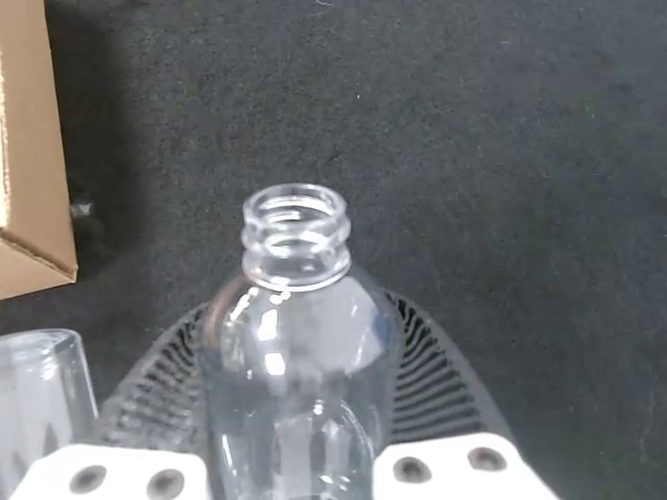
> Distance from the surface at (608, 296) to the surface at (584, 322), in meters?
It comes to 0.017 m.
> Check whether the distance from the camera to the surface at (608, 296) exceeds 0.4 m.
No
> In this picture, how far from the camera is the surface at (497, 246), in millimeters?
Maybe 212 mm.
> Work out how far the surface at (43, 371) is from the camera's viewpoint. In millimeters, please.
It's about 176 mm away.
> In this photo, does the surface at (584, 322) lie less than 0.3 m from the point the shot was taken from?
Yes
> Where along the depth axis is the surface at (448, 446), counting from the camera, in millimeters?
Maybe 82 mm.
